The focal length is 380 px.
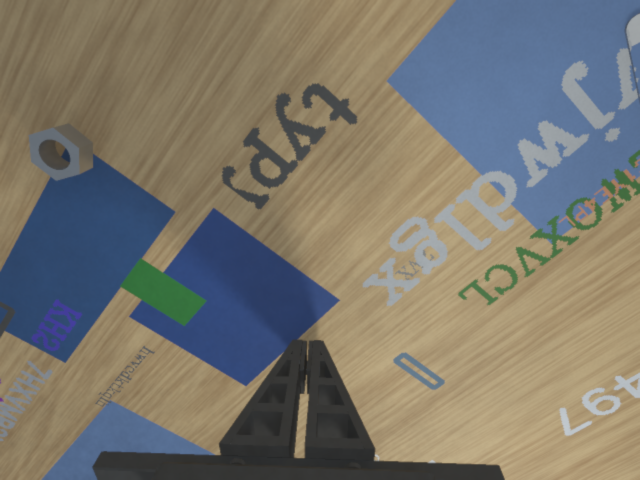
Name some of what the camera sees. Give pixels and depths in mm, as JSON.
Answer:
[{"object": "nut", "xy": [51, 157], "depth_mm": 131}]

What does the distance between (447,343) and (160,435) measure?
159 millimetres

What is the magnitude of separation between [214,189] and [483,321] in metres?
0.12

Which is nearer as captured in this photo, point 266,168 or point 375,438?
point 266,168

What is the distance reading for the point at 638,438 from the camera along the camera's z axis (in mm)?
192

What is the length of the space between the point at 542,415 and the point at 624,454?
0.06 m

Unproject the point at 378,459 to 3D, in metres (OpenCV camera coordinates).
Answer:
(0.032, 0.120, 0.207)

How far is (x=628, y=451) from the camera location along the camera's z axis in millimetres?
197

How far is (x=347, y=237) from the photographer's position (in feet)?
0.48

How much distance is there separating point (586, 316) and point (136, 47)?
0.20 m

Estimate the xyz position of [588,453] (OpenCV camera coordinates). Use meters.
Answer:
(0.141, 0.112, 0.199)

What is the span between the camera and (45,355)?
0.18m

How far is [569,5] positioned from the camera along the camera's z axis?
0.11m

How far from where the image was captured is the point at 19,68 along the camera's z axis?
122mm

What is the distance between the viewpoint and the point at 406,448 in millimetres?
202

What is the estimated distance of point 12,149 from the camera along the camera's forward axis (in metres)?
0.13
